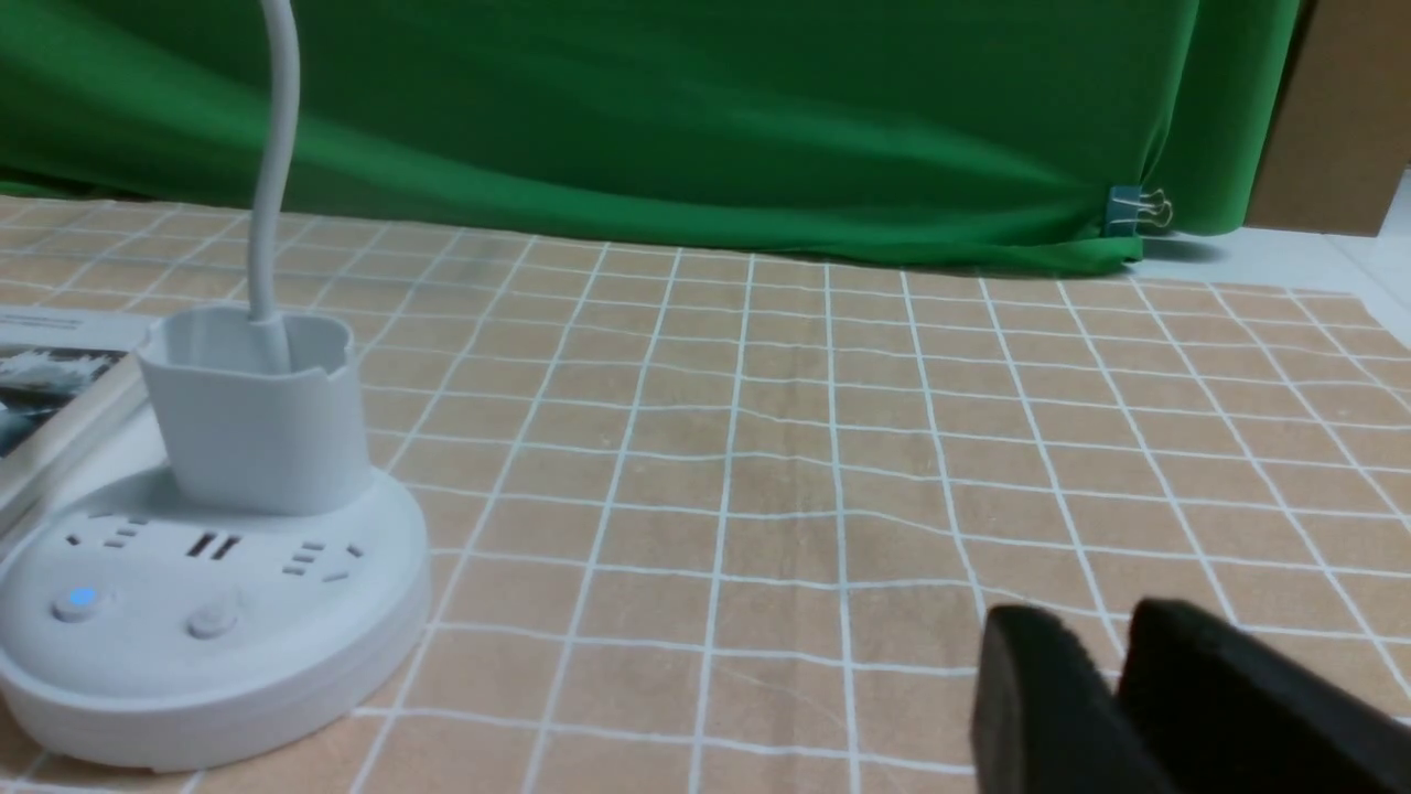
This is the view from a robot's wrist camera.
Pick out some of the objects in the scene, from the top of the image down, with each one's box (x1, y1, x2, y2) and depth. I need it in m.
- green cloth: [0, 0, 1297, 275], 0.636 m
- brown cardboard box: [1246, 0, 1411, 236], 0.736 m
- black binder clip: [1102, 185, 1174, 237], 0.648 m
- book: [0, 305, 154, 534], 0.411 m
- white desk lamp base: [0, 307, 431, 771], 0.317 m

